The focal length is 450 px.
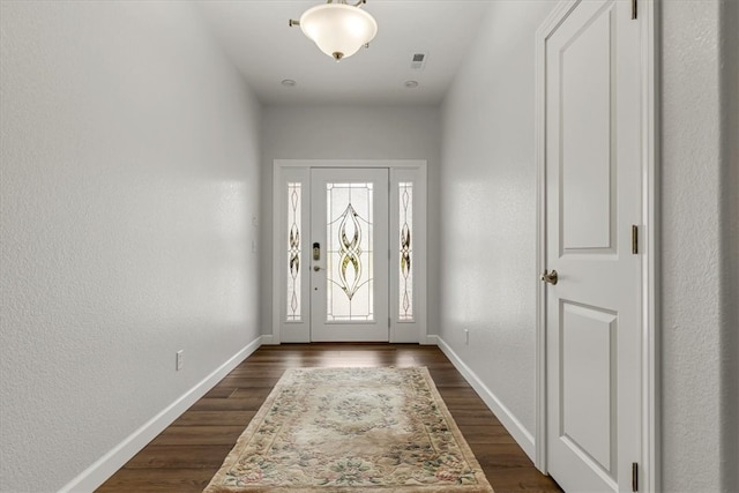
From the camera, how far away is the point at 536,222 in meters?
2.12

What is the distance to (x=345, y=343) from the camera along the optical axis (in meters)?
5.03

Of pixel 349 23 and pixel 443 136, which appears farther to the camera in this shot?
pixel 443 136

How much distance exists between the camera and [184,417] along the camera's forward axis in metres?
2.70

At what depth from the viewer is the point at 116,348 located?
2.03 m

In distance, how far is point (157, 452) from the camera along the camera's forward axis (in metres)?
2.22

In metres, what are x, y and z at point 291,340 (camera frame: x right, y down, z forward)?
(-0.87, 1.04, 5.02)

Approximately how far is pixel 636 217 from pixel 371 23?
1809 mm

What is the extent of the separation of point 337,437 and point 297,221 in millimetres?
3047

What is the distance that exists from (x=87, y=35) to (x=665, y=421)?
8.07 feet

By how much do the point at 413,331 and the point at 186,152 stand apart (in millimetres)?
3165

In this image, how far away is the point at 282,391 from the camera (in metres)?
3.18

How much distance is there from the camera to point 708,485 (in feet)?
3.58

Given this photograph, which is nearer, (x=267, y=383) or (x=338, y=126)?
(x=267, y=383)

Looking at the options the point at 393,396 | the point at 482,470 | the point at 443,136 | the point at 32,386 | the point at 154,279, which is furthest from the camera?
the point at 443,136

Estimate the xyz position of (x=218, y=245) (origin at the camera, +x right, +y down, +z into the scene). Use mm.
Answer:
(-1162, -9, 3479)

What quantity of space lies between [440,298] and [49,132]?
3937 mm

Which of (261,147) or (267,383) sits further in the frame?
(261,147)

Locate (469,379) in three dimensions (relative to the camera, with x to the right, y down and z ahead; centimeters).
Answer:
(76, 101, 343)

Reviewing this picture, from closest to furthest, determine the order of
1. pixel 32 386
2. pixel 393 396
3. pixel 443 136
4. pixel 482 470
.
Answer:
pixel 32 386 < pixel 482 470 < pixel 393 396 < pixel 443 136

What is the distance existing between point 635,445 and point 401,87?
3.78 meters

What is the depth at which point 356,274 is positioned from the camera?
16.6ft

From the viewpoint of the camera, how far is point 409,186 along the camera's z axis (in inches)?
199
